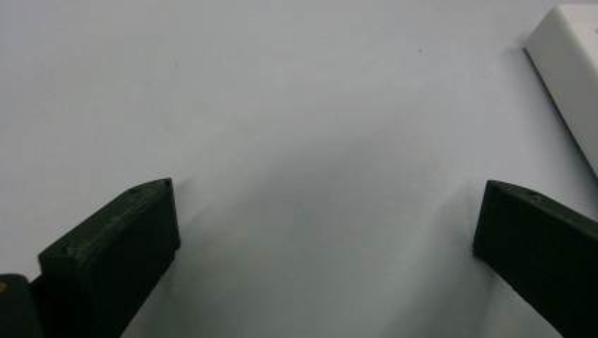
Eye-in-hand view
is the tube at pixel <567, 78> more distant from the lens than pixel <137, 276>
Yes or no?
Yes
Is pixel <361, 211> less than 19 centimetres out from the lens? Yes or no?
Yes
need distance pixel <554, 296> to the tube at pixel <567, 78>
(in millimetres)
My estimate is 90 millimetres.
